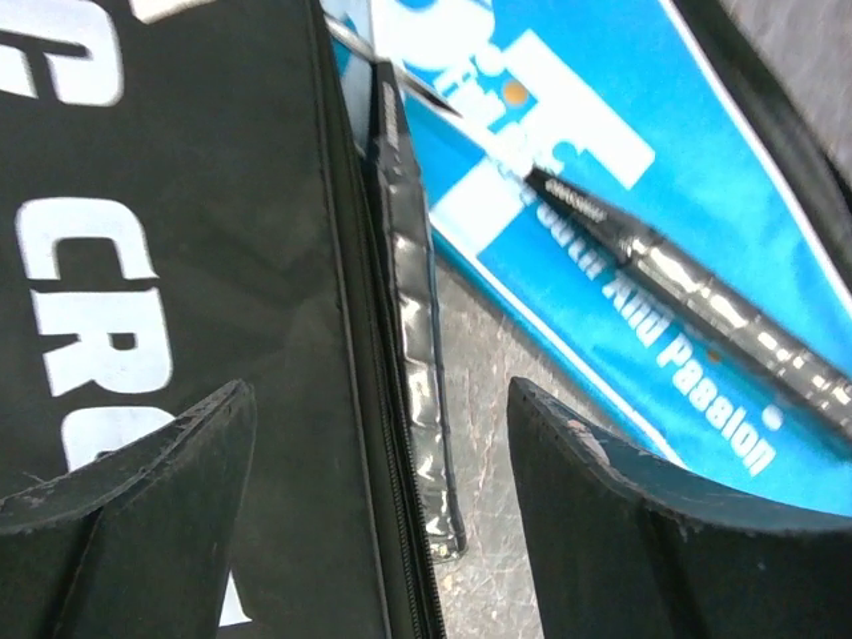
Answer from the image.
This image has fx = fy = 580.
Q: Is the separation between the blue cover at (x=579, y=76) and the tool tip below 30 centimetres?
[A] Yes
[B] No
A: A
Q: how much to nudge the hand left or right for the black cover at (x=172, y=119)
[A] 8.2 centimetres left
[B] 8.2 centimetres right
A: A
Q: In the approach direction, what's the distance between the fingertips and the black cover at (x=172, y=119)?
[A] 101.8 centimetres
[B] 25.2 centimetres
[C] 12.6 centimetres
[D] 50.7 centimetres
A: C
